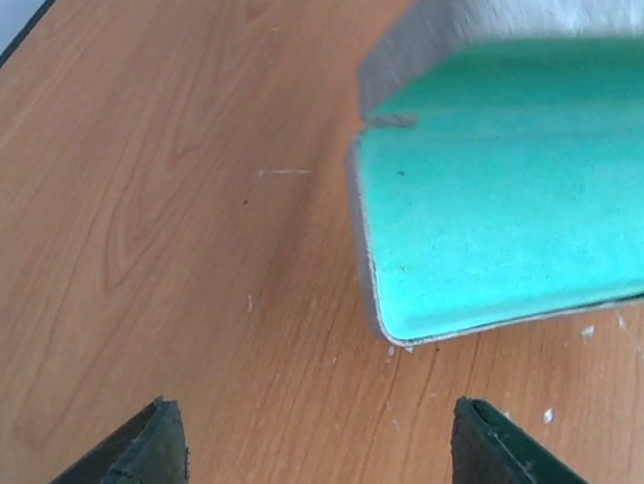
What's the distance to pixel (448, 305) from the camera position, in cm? 17.0
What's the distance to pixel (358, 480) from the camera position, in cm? 25.3
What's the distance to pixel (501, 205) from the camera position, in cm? 17.9
